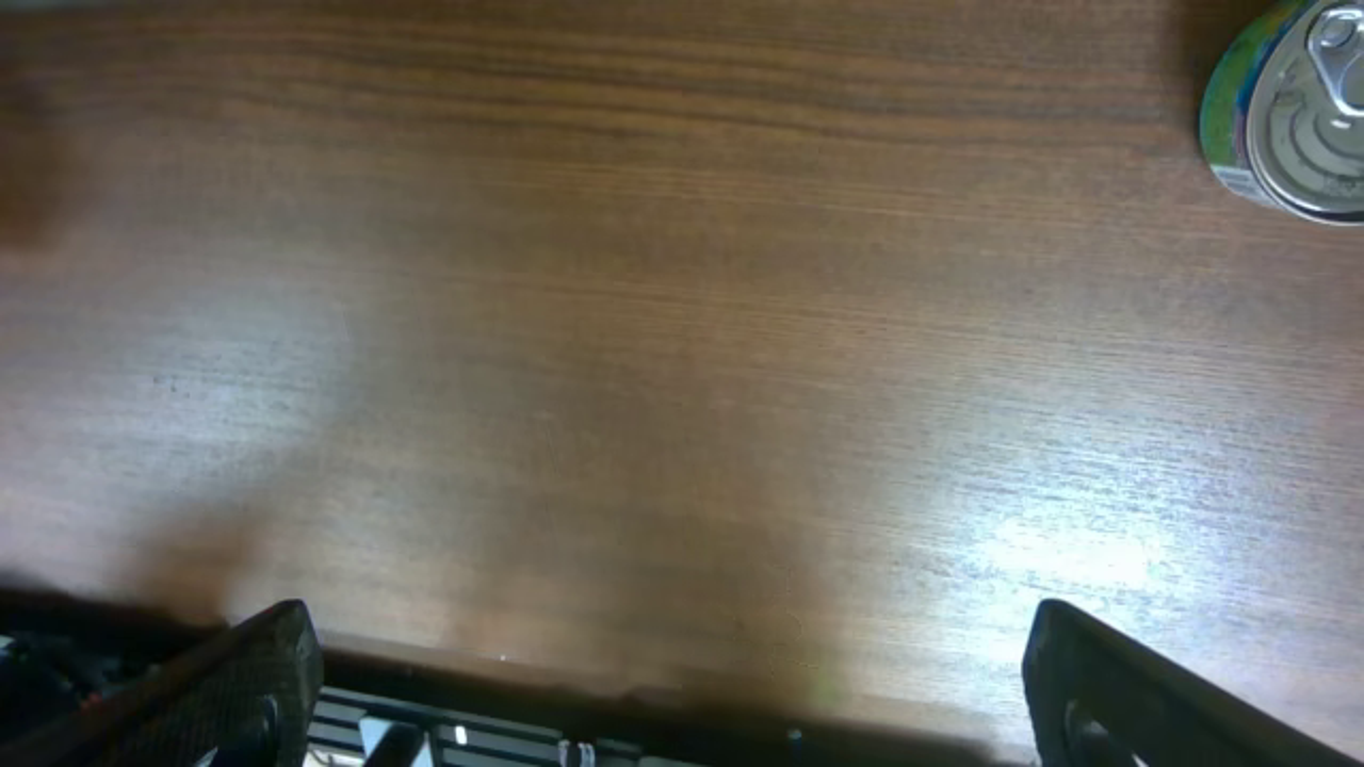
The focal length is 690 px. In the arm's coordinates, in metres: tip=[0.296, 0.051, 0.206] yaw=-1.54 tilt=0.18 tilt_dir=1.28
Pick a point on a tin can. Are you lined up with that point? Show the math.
Tin can: at (1281, 118)
Where the gripper would land: (766, 281)
Gap right in the picture ≈ 0.158 m
Gap up in the picture ≈ 0.066 m
Picture right, in the arm's axes = (cos(yaw), sin(yaw)) = (cos(-1.54), sin(-1.54)) = (0.031, -1.000)
Picture up, in the arm's axes = (-sin(yaw), cos(yaw)) = (1.000, 0.031)
Move = gap right × picture right + gap up × picture up = 0.158 × (0.031, -1.000) + 0.066 × (1.000, 0.031) = (0.071, -0.156) m
Target = tip + move = (0.296, 0.051) + (0.071, -0.156) = (0.367, -0.105) m
Length of the move = √(0.071² + (-0.156)²) = 0.171 m
Lined up (within 0.02 m)? 0.171 ≥ 0.02, so no
